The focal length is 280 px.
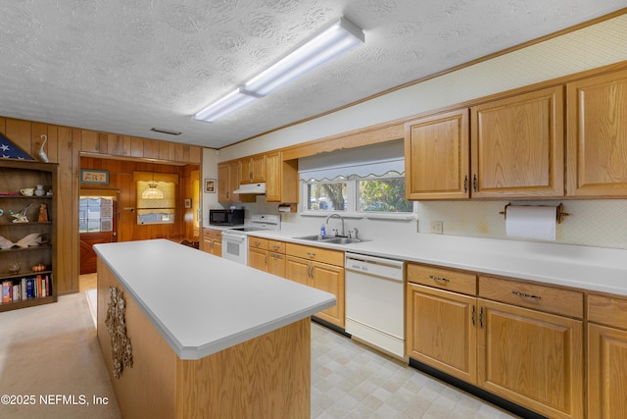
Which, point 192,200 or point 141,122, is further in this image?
point 192,200

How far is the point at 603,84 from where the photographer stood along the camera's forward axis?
1597 millimetres

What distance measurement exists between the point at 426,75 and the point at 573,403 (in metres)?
2.37

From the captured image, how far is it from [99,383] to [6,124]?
11.7 ft

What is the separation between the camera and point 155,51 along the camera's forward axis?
6.61ft

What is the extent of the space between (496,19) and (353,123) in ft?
4.92

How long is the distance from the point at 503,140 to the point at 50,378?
374 centimetres

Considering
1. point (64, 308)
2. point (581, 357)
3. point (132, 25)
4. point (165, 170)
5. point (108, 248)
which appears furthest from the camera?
point (165, 170)

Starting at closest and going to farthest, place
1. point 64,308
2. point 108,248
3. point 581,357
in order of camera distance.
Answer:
1. point 581,357
2. point 108,248
3. point 64,308

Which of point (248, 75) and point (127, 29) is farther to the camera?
point (248, 75)

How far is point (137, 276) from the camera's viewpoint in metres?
1.46

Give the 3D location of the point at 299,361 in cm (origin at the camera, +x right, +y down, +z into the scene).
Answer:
(-6, 62, 114)

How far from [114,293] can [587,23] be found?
341 cm

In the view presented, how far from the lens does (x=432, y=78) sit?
7.71ft

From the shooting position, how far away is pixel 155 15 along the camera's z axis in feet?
5.36

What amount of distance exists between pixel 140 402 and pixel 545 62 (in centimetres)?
304

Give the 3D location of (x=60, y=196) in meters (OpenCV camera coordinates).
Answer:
(-3.51, -0.18, 3.86)

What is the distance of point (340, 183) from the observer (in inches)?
140

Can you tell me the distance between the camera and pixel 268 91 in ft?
8.46

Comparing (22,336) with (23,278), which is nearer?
(22,336)

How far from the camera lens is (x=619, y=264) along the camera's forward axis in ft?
5.65

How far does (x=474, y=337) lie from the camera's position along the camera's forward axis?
1.83 meters

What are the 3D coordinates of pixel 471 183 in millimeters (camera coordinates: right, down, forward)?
(1183, -190, 2084)
